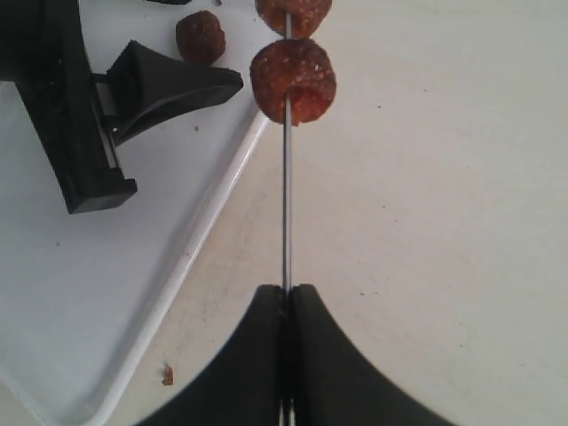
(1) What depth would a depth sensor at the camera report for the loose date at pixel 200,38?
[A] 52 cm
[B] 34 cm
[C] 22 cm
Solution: C
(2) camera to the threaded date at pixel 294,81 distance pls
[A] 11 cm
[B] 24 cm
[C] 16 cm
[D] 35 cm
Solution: A
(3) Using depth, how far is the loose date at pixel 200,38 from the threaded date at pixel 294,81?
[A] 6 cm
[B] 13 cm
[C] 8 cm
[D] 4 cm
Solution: B
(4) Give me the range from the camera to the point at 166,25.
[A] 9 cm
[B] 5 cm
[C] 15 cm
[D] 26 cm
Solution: D
